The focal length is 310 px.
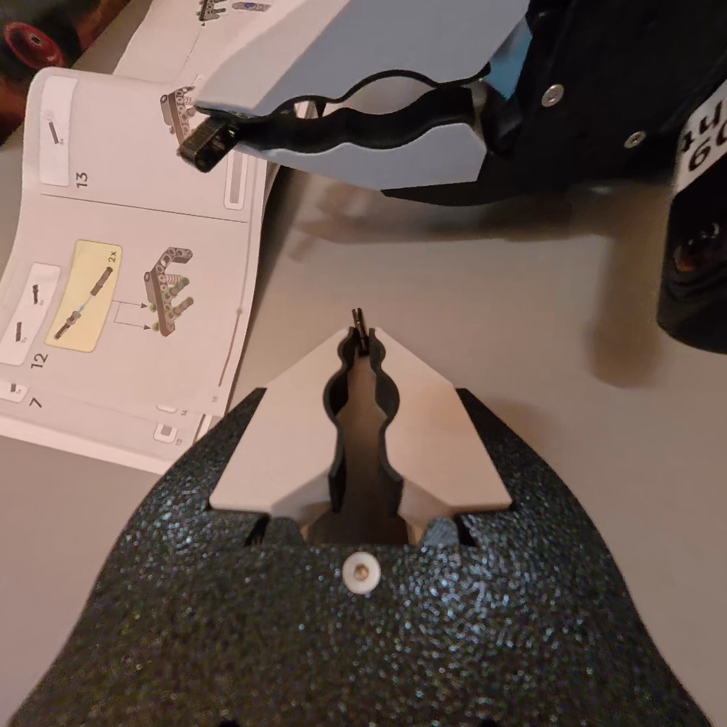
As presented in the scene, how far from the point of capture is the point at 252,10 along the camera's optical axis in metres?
0.208

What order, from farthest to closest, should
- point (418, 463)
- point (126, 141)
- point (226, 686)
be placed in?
point (126, 141) > point (418, 463) > point (226, 686)

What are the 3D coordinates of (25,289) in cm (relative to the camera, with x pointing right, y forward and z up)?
(-17.5, 15.8, 3.9)

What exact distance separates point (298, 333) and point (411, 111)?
101 millimetres

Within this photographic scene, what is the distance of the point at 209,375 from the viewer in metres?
0.148

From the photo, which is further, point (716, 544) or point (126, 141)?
point (126, 141)

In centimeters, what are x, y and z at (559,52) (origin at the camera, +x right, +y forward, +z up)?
(5.4, 8.3, 8.5)

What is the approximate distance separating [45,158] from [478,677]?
0.256 metres

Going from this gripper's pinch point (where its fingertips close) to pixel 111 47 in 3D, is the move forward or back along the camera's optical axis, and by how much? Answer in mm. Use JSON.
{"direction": "forward", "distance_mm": 50}

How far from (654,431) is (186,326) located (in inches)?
9.07

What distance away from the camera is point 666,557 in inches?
5.07

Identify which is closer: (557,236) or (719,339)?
(719,339)

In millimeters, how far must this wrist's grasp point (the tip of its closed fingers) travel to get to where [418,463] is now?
90

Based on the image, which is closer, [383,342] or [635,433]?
[383,342]

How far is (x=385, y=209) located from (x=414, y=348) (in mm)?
83

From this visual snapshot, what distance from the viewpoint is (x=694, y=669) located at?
0.119m

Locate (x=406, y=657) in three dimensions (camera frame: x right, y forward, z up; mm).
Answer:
(6, 41, -40)

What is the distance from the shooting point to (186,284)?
15.5 cm

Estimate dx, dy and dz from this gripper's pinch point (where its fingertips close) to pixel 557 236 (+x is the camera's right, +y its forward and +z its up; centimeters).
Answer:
(10.6, 1.4, 5.5)

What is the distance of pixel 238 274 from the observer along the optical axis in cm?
15.3

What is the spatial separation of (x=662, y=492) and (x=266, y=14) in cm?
22.7

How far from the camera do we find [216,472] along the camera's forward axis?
0.231 ft

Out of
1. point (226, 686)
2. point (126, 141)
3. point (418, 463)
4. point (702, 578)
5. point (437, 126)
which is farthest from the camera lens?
point (126, 141)

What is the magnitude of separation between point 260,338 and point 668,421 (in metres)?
0.199

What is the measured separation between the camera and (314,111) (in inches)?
7.46

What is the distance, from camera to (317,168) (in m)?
0.117

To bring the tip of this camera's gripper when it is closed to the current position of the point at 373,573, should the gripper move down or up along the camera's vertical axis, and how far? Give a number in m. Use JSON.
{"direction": "down", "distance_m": 0.050}
